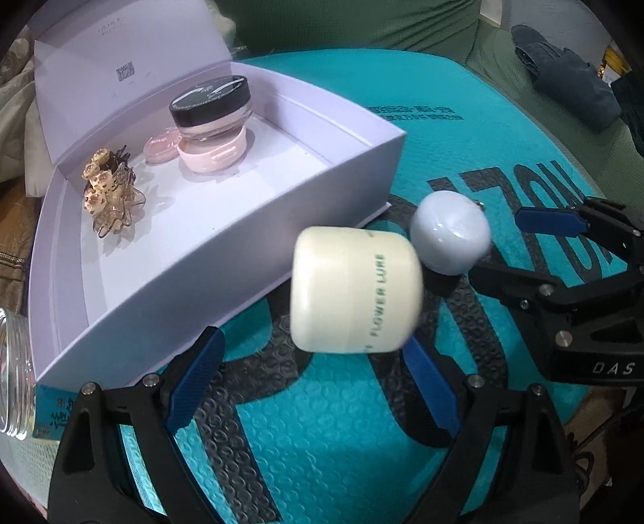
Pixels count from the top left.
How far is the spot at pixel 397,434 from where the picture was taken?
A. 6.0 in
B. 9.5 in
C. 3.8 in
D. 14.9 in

C.

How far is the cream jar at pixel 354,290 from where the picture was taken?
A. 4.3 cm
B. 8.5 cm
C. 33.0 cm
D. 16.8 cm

B.

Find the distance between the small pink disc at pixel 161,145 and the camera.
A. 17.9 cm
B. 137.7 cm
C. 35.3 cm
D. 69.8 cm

A.

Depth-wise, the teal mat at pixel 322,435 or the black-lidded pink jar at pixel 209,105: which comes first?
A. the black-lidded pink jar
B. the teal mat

B.

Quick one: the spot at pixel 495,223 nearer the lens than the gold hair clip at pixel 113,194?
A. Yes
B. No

B.

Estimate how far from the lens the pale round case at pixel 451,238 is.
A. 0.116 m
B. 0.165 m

A.

